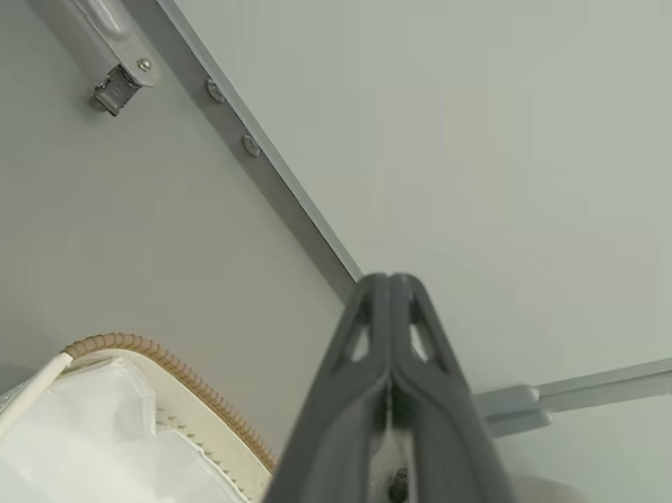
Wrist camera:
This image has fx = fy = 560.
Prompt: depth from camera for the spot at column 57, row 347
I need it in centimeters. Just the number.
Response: 53.3

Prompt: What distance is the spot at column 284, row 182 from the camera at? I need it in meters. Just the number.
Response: 0.895

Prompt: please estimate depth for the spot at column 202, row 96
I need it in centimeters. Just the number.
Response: 80.9

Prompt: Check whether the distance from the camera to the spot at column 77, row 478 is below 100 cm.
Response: Yes

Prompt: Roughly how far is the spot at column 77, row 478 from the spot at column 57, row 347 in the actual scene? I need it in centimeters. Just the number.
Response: 13.3

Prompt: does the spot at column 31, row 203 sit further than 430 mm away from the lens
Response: Yes

